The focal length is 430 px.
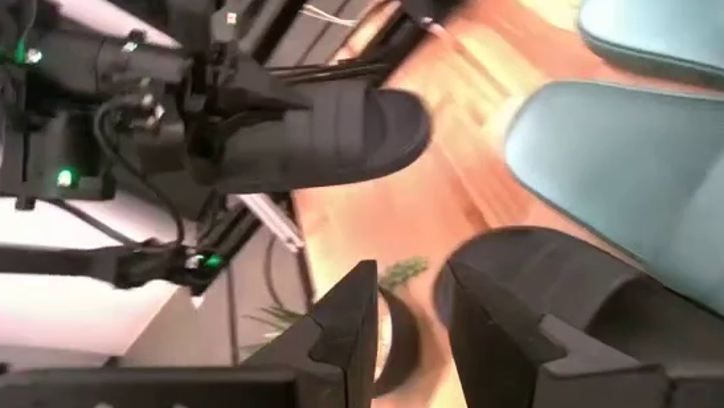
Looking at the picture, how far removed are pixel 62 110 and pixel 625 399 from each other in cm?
35.1

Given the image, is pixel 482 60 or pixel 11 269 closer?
pixel 482 60

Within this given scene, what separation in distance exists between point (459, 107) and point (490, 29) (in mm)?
95

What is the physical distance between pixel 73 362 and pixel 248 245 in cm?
342.3

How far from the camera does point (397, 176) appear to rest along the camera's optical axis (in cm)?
48.9

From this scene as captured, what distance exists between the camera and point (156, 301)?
11.084 feet

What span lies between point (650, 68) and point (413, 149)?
0.596ft

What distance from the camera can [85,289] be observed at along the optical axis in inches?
120.97

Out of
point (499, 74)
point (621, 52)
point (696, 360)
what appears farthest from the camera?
point (499, 74)

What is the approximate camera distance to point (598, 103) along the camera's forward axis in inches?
10.04

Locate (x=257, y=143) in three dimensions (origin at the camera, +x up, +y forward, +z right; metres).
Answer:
(0.049, 0.350, -0.085)

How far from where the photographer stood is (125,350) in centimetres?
343.2

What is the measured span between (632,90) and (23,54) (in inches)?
14.89

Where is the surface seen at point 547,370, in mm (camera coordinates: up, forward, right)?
(-22, 56, 25)

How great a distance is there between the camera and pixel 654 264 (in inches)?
7.33

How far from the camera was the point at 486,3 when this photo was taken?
1.583 feet

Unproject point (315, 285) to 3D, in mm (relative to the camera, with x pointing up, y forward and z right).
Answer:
(-101, 534, -57)

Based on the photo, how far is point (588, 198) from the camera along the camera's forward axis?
0.244 meters

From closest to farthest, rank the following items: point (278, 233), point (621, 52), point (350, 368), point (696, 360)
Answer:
point (350, 368)
point (696, 360)
point (621, 52)
point (278, 233)

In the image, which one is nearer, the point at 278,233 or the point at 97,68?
the point at 97,68

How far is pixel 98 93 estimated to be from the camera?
0.946 feet

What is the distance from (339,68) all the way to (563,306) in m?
0.443

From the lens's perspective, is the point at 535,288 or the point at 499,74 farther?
the point at 499,74
